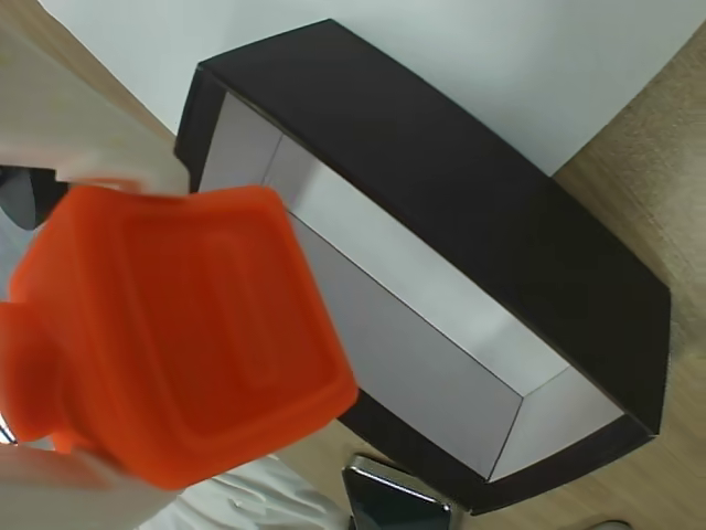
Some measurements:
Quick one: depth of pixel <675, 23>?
~13.3 cm

